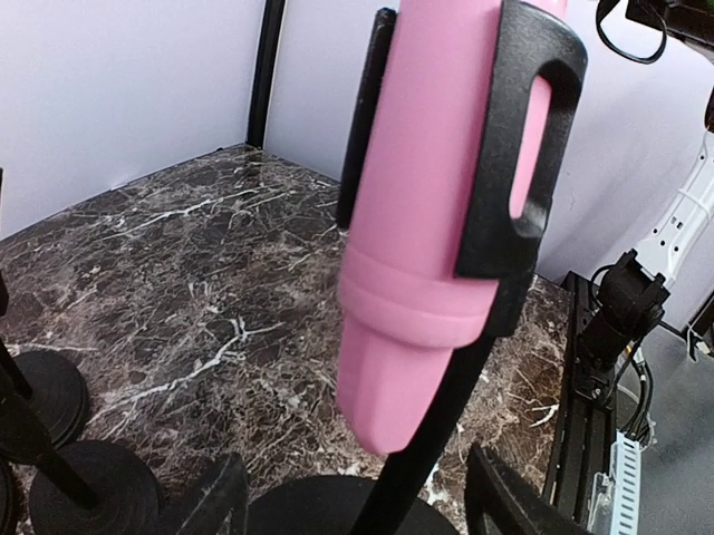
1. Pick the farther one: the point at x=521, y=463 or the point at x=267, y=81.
point at x=267, y=81
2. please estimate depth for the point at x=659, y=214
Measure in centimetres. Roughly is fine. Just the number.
50
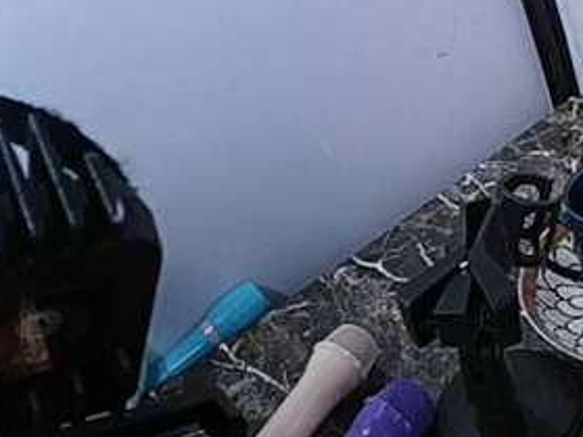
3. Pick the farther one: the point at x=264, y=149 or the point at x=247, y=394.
point at x=264, y=149
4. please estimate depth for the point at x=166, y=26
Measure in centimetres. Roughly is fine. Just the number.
64
